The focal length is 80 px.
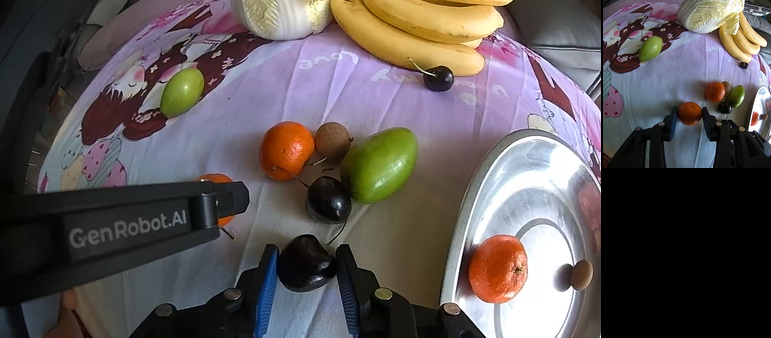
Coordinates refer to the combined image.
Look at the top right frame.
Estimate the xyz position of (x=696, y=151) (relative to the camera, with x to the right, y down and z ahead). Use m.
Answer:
(0.016, 0.125, 0.106)

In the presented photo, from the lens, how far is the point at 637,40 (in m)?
0.13

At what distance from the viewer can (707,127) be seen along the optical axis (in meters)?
0.08

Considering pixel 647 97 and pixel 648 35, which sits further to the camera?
pixel 648 35

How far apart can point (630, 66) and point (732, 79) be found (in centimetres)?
22.0

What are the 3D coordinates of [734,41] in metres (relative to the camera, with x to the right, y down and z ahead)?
(0.125, -0.116, 0.163)

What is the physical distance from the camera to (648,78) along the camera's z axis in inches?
4.79

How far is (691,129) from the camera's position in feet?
0.38

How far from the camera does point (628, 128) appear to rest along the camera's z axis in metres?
0.09

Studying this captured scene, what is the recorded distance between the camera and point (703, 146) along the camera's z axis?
112 mm

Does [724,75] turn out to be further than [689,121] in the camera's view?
Yes

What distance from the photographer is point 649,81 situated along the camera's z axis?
0.397ft

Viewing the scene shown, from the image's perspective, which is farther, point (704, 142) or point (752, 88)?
point (752, 88)

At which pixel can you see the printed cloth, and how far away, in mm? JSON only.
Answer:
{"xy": [663, 80], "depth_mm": 127}

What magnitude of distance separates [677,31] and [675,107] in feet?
0.56

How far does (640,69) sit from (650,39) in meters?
0.05

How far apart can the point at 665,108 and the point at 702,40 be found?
0.552ft

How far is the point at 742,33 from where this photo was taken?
14.2 cm

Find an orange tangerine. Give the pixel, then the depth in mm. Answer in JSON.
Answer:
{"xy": [689, 114], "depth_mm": 100}
